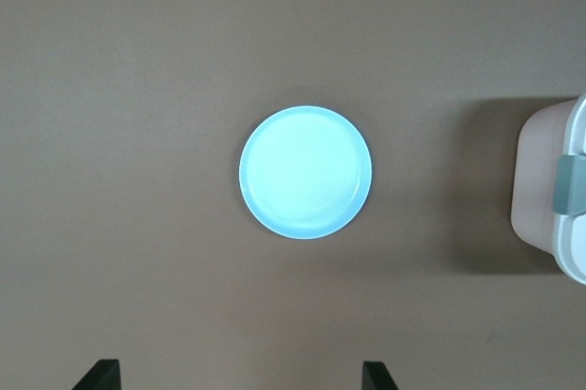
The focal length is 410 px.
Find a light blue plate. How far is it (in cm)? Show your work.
Position in the image: (304, 162)
Opposite edges: (275, 232), (334, 113)
Size in the image = √((334 - 275)² + (232 - 113)²) = 133 px
Actual size ≈ 18.4 cm
Depth = focal length × actual size / size in the image = 410 × 18.4 / 133 = 56.7 cm
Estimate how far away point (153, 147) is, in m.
0.583
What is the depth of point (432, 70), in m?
0.564
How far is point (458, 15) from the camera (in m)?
0.550
